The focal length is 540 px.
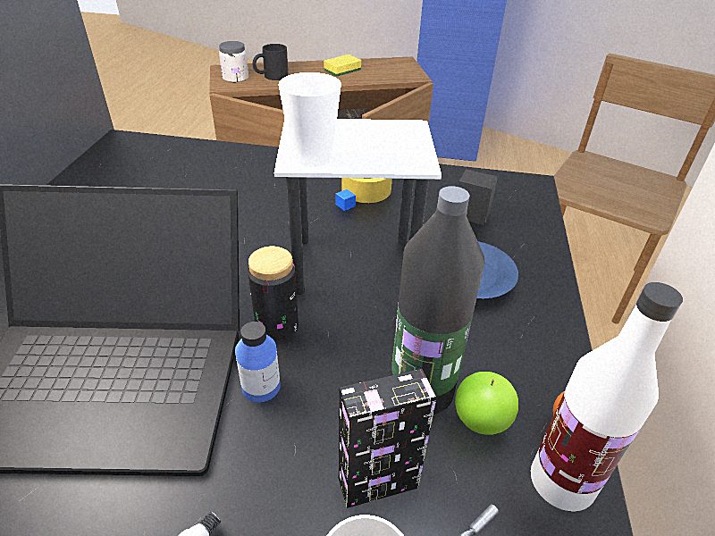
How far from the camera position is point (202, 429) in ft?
2.177

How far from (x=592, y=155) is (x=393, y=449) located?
1989 mm

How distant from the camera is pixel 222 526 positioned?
0.586 metres

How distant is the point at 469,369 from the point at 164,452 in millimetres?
415

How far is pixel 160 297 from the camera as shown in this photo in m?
0.780

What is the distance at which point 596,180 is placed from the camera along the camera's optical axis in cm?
204.6

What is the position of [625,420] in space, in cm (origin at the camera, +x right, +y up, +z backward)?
(24.6, -14.0, -49.4)

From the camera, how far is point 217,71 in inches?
62.43

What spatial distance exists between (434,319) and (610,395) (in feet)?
0.610

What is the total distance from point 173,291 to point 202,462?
258mm

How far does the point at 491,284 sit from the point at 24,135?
91.2 centimetres

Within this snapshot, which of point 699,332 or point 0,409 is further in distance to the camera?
point 699,332

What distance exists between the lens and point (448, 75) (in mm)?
2788

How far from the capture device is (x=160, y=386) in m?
0.710

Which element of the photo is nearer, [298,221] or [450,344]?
[450,344]

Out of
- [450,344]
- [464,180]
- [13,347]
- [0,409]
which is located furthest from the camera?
[464,180]

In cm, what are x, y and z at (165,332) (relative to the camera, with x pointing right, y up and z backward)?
(-27.9, -9.4, -78.4)

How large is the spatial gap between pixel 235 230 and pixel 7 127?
21.73 inches

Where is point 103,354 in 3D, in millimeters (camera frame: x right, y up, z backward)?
(-354, -120, -749)

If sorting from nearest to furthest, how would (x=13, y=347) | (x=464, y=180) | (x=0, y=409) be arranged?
(x=0, y=409), (x=13, y=347), (x=464, y=180)

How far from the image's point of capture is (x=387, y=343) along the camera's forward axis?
2.608ft

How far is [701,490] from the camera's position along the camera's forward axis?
984mm

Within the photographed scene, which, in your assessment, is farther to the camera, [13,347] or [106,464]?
[13,347]
